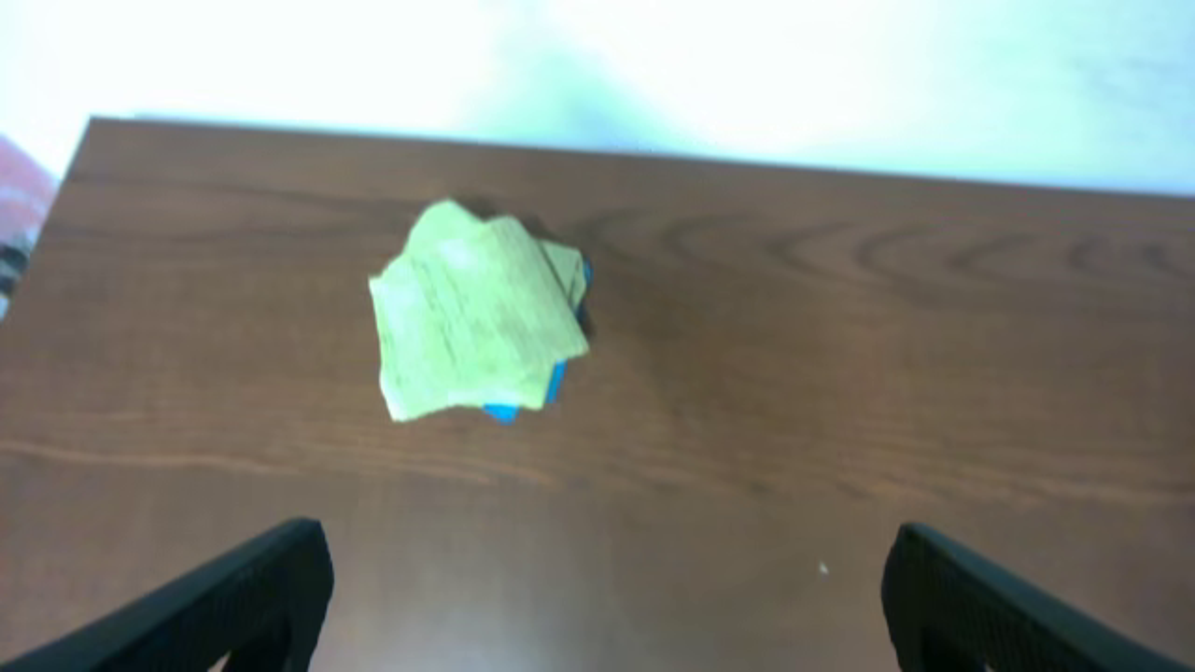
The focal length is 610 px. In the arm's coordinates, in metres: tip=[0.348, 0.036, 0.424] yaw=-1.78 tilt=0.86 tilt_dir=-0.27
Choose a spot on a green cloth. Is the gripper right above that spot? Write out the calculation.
Green cloth: at (478, 292)
Spot straight below the gripper: (555, 583)
Gap right in the picture ≈ -0.073 m
Gap up in the picture ≈ 0.222 m
Picture right, in the arm's axes = (cos(yaw), sin(yaw)) = (cos(-1.78), sin(-1.78)) = (-0.208, -0.978)
Picture up, in the arm's axes = (-sin(yaw), cos(yaw)) = (0.978, -0.208)
Move = gap right × picture right + gap up × picture up = -0.073 × (-0.208, -0.978) + 0.222 × (0.978, -0.208) = (0.232, 0.025) m
Target = tip + move = (0.348, 0.036) + (0.232, 0.025) = (0.580, 0.061) m
Length of the move = √(0.232² + 0.025²) = 0.233 m
Lined up (within 0.02 m)? 0.233 ≥ 0.02, so no
